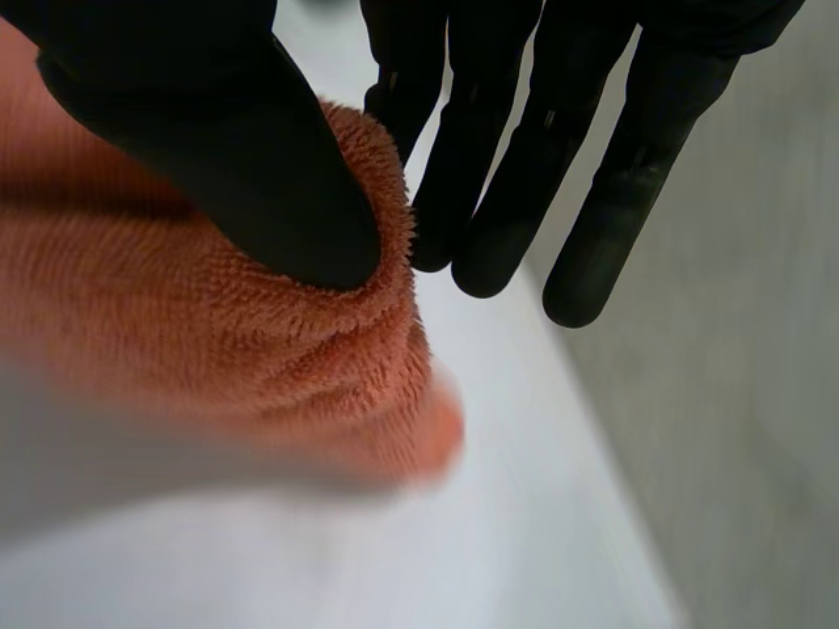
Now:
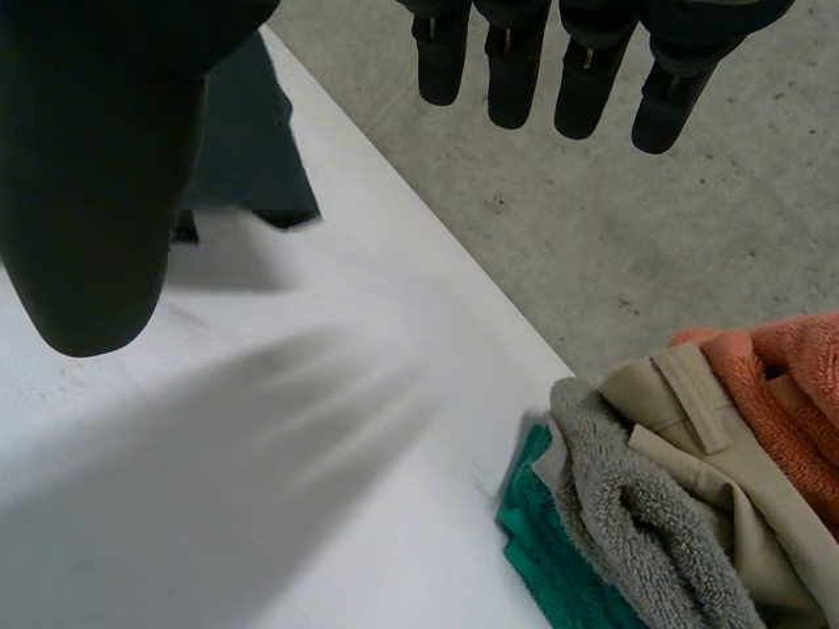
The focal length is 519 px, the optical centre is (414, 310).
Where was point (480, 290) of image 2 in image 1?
[594, 446]
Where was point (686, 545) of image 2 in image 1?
out of view
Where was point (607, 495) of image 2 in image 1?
out of view
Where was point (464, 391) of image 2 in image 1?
[571, 610]
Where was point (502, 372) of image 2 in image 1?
[606, 573]
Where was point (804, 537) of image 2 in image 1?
out of view
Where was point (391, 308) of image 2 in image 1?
[517, 488]
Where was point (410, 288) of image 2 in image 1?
[536, 455]
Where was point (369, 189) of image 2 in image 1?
[513, 312]
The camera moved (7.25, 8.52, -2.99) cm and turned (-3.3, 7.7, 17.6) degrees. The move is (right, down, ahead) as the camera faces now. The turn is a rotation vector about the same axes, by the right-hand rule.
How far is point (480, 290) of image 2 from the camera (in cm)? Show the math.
In image 1: (594, 446)
Lens distortion: small
Corrected for the turn = (594, 446) rotated by (3.3, -7.7, -17.6) degrees = (545, 363)
Disparity in y = 363 - 290 = 73 px
Pixels from centre = 363 - 310 = 53 px
Depth = (focal length * move down - pixels from centre * move ahead) / disparity = (519 * 8.52 - 53 * (-2.99)) / 73 = (4421.88 - (-158.47)) / 73 = 4580.35 / 73 = 62.7 cm
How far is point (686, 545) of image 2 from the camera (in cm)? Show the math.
In image 1: out of view, so can't triangulate
Depth ≈ 22.1 cm
